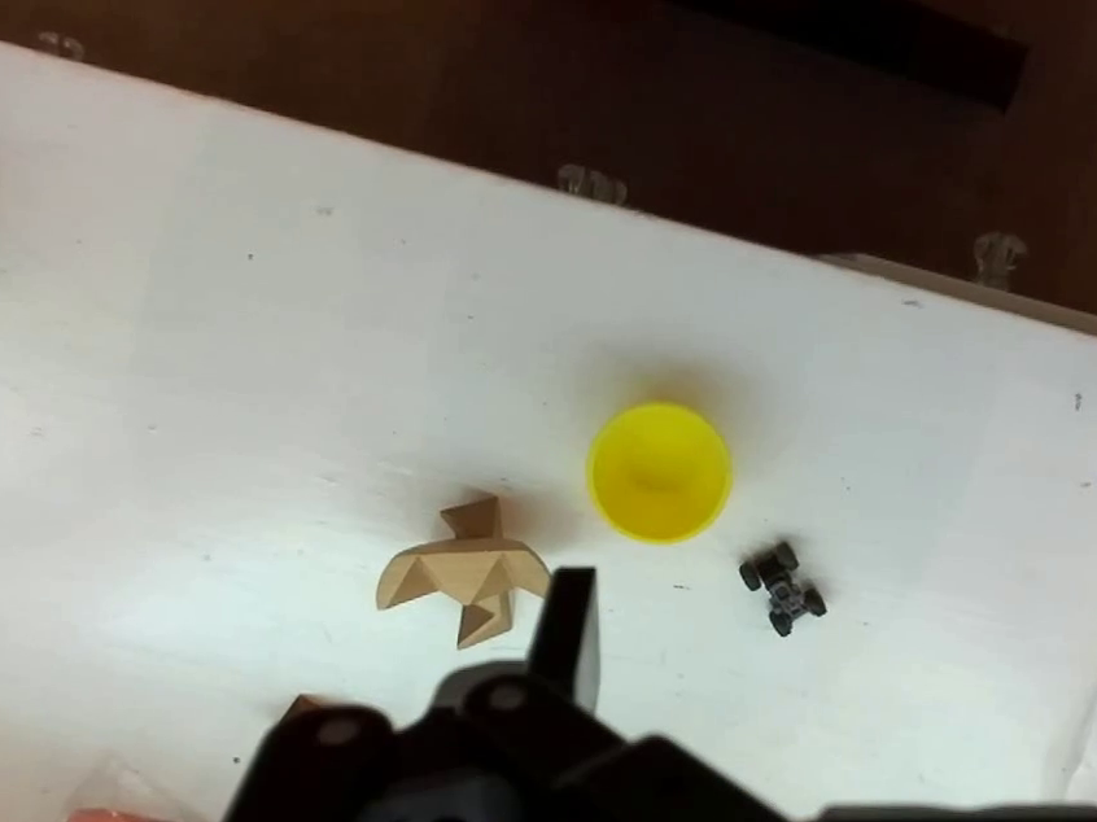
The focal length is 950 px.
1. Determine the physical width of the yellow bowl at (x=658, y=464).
5.9 cm
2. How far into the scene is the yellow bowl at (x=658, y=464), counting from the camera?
39.9 cm
